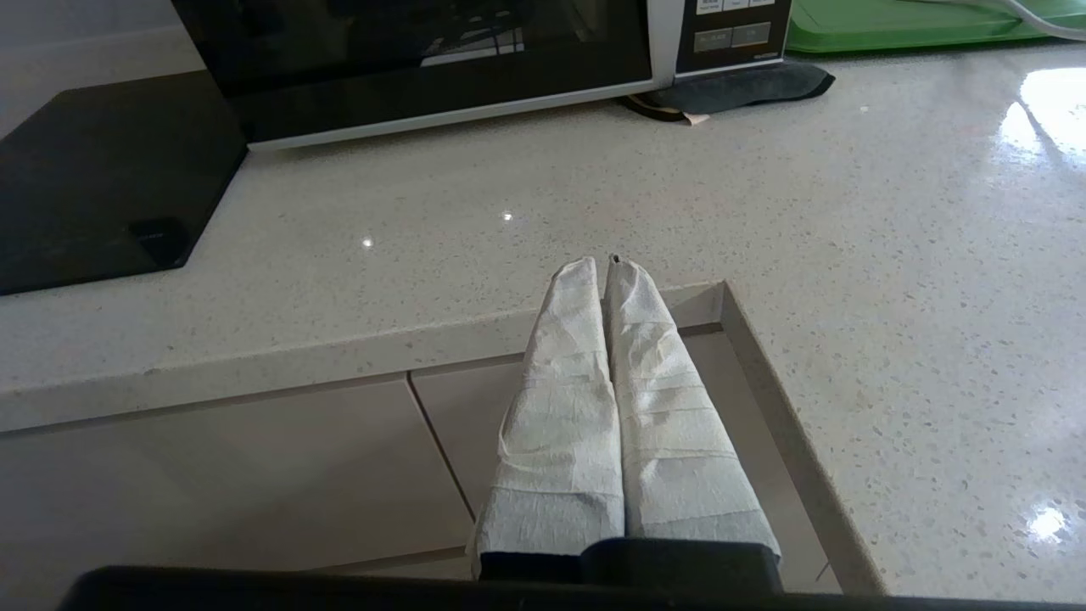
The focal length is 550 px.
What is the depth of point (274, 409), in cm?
36.7
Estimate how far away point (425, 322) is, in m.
0.342
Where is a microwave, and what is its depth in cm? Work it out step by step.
Location: (333, 69)
Endpoints: (211, 75), (704, 75)
Span in the image = 704 - 211 = 493 px
True span ≈ 41.3 cm
Depth = focal length * true span / span in the image = 550 * 41.3 / 493 = 46.1 cm
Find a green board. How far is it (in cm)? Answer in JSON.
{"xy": [838, 26], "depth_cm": 54.5}
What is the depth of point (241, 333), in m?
0.351
